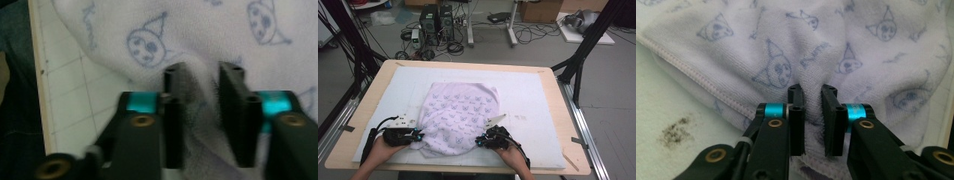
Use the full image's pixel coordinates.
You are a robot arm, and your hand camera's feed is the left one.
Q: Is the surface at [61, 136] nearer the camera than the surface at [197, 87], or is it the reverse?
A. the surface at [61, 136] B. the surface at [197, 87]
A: B
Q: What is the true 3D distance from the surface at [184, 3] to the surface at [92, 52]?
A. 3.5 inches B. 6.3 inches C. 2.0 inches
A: C
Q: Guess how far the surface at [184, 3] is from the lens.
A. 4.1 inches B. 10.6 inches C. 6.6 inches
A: A
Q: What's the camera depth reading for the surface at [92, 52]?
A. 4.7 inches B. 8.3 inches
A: A
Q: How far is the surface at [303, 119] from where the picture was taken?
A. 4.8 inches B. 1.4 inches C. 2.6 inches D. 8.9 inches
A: C
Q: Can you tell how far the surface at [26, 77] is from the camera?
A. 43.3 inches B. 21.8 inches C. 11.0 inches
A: C
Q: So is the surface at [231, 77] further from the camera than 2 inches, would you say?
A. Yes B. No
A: A
